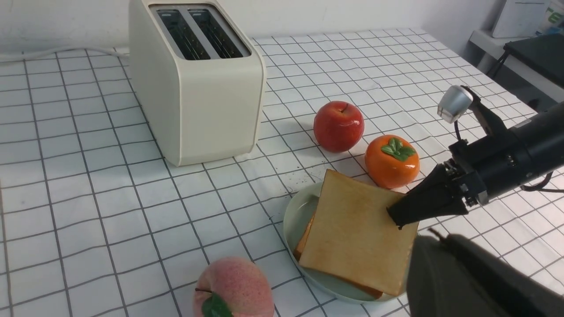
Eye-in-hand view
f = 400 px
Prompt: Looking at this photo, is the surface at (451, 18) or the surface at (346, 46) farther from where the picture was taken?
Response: the surface at (451, 18)

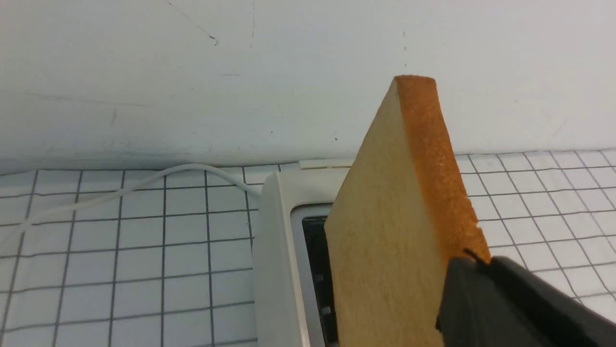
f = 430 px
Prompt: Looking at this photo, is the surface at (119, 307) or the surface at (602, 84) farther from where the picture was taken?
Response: the surface at (602, 84)

